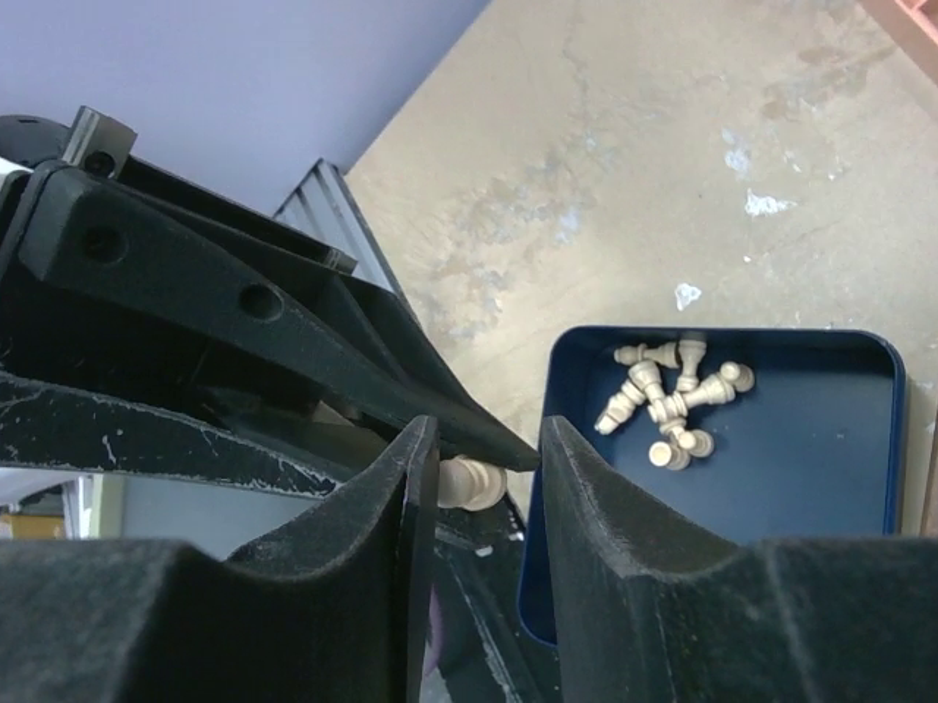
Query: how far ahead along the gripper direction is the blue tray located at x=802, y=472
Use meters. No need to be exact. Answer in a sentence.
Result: I'd say 0.09m.
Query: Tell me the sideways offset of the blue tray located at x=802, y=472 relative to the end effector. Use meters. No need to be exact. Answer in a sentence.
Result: My estimate is 0.17m to the right.
